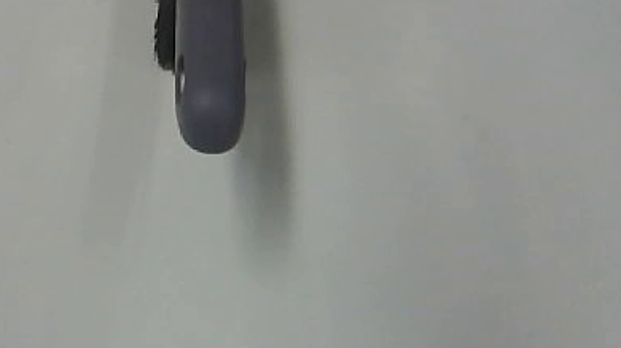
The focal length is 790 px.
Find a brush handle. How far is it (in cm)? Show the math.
Location: (209, 7)
Endpoints: (177, 33), (242, 33)
Size in pixels = 242 − 177 = 65 px
Physical size ≈ 2.6 cm
Depth = focal length × physical size ÷ size in pixels = 790 × 2.6 ÷ 65 = 31.6 cm
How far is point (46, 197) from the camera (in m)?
0.430
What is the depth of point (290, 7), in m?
0.503
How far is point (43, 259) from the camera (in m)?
0.413
